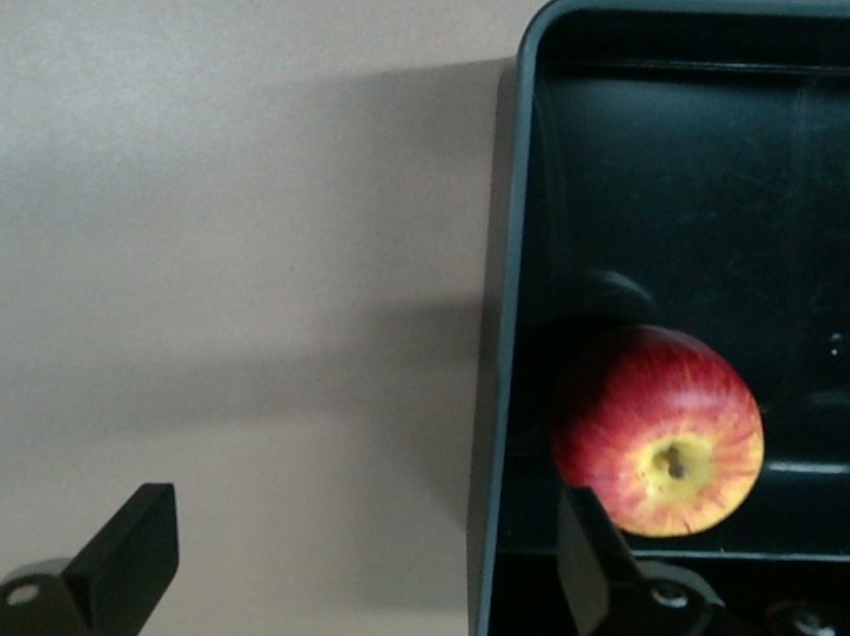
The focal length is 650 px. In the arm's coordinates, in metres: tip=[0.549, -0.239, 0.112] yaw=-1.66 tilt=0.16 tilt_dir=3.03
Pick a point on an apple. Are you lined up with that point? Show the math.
Apple: pixel (659, 435)
Going straight down, the gripper lands at: (384, 352)
Offset right in the image ≈ 0.093 m
Offset up in the image ≈ -0.005 m
Image right, in the arm's axes = (cos(yaw), sin(yaw)) = (cos(-1.66), sin(-1.66)) = (-0.089, -0.996)
Image up, in the arm's axes = (-sin(yaw), cos(yaw)) = (0.996, -0.089)
Move = offset right × image right + offset up × image up = 0.093 × (-0.089, -0.996) + (-0.005) × (0.996, -0.089) = (-0.013, -0.092) m
Goal = tip + move = (0.549, -0.239) + (-0.013, -0.092) = (0.536, -0.331) m
Length of the move = √((-0.013)² + (-0.092)²) = 0.093 m
Lined up (within 0.02 m)? 0.093 ≥ 0.02, so no
